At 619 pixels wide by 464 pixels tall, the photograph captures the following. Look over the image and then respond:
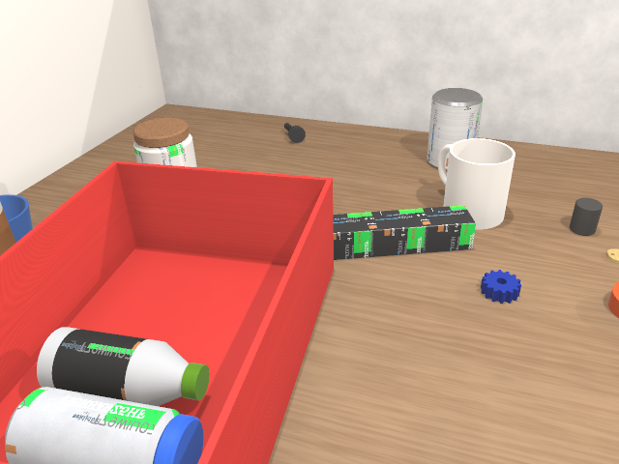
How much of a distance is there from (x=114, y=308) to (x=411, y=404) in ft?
1.090

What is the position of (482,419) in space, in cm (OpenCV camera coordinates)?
(14.7, 15.9, 47.4)

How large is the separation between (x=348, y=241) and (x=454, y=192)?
161 mm

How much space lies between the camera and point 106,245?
0.645 meters

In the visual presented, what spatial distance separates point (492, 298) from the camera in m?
0.599

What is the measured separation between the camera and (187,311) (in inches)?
23.67

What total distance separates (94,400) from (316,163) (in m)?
0.561

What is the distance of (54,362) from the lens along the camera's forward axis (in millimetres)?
477

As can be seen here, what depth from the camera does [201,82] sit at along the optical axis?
1.109 metres

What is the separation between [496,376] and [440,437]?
0.091m

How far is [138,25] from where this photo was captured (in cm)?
104.5

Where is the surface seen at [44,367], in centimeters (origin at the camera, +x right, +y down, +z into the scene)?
(-22.7, 11.6, 47.8)

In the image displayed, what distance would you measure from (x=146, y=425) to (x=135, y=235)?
1.130 ft

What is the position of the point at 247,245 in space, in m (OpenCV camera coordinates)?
(-0.075, 0.016, 0.668)

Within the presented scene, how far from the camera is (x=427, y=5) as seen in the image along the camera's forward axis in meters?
0.885

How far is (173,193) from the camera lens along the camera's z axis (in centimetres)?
65.2

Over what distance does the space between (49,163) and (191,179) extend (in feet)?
1.280

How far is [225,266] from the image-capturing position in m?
0.669
